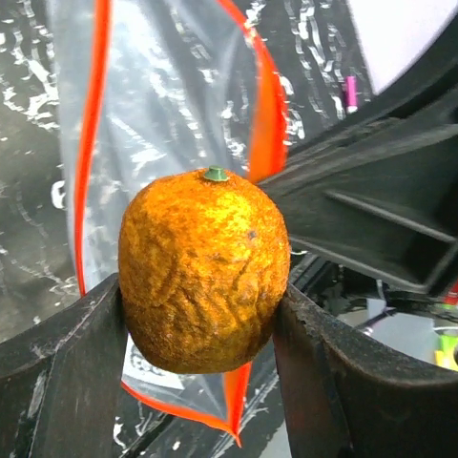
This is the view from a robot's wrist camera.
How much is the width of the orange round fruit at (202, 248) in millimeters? 49 millimeters
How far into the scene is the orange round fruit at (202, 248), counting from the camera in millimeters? 105 millimeters
